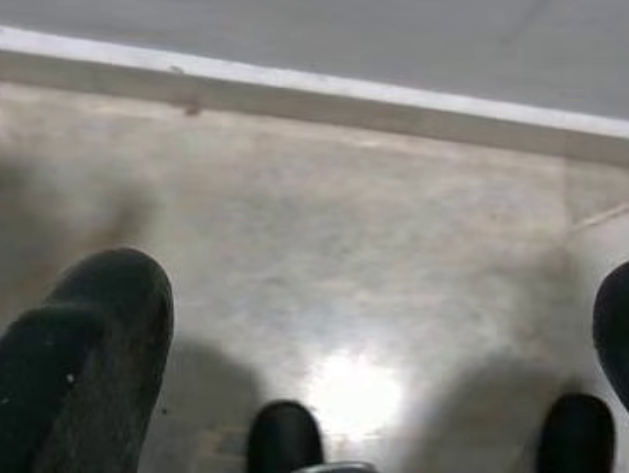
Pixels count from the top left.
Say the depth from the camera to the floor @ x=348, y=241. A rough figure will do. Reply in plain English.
Measured from the camera, the floor @ x=348, y=241 is 670 mm away.
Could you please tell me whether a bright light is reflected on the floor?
Yes, it is.
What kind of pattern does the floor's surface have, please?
Mottled, cloudy patches
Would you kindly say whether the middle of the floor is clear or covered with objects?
The middle of the floor is clear of objects.
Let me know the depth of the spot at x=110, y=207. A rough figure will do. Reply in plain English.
In this image, the depth of the spot at x=110, y=207 is roughly 643 mm.
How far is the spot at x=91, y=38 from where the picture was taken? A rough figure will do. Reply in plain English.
The camera sees the spot at x=91, y=38 at a depth of 558 mm.
